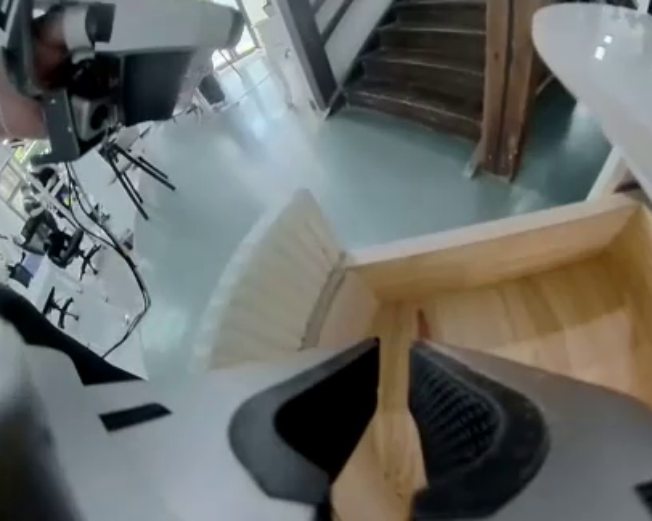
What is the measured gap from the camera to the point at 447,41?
0.970 meters

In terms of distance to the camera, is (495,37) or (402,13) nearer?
(495,37)

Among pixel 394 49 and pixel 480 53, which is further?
pixel 394 49

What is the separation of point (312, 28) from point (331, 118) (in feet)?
2.068

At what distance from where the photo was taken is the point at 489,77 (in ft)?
1.778

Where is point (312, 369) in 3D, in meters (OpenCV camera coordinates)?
(-0.006, 0.039, 0.087)

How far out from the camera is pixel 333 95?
5.030ft

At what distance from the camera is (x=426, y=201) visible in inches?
37.74

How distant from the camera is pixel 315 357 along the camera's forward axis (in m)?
0.097

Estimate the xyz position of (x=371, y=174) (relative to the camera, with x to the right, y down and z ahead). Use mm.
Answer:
(221, -439, 1172)

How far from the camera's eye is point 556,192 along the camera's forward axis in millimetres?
689

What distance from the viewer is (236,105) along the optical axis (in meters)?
2.092

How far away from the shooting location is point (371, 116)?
4.713 feet

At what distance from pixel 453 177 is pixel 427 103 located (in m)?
0.510

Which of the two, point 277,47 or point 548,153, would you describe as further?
point 277,47

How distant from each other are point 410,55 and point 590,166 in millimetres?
1288

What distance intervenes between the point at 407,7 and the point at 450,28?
530 mm
